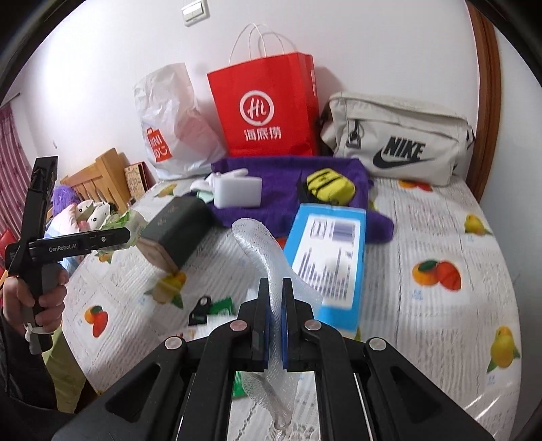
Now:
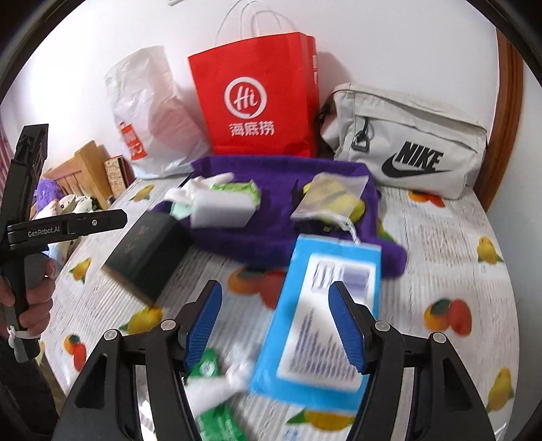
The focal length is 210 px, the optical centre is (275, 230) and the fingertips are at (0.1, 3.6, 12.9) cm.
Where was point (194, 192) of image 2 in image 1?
[216, 182]
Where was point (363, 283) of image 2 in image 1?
[351, 232]
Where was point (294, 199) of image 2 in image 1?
[298, 188]
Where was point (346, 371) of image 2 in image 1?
[339, 292]
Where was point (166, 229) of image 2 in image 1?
[193, 207]
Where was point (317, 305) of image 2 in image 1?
[314, 246]
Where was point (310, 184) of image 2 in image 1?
[312, 175]
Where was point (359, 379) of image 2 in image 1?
[351, 298]
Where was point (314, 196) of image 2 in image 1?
[314, 183]
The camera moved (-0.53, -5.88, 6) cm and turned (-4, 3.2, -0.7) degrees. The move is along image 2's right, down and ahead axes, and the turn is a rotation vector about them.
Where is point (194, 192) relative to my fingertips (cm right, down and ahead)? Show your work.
In image 1: (216, 182)
Lens distortion: small
Without the rotation = (216, 182) rotated by (4, -3.2, 0.7) degrees = (203, 164)
Parallax in y = 164 - 192 = -28 px
Pixels from centre = 164 - 230 = -66 px
Depth = (focal length × move down - pixels from centre × move ahead) / parallax = (210 × (-5.88) - (-66) × 6) / (-28) = (-1234.8 - (-396)) / (-28) = -838.8 / (-28) = 30.0 cm
Right of the camera ≈ -12.4 cm
Down from the camera ≈ -5.8 cm
From the fingertips = (right, down, depth) - fingertips = (-12.4, -5.8, 30.0) - (0.1, 3.6, 12.9) = (-12.5, -9.4, 17.1) cm
Is that point where the fingertips would close? no
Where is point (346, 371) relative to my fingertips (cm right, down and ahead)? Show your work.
In image 1: (339, 292)
Lens distortion: too large to triangulate
Estimated depth ≈ 12.1 cm
Right of the camera ≈ 5.2 cm
Down from the camera ≈ 10.3 cm
From the fingertips = (right, down, depth) - fingertips = (5.2, 10.3, 12.1) - (0.1, 3.6, 12.9) = (5.1, 6.7, -0.8) cm
Is that point where the fingertips would close? no
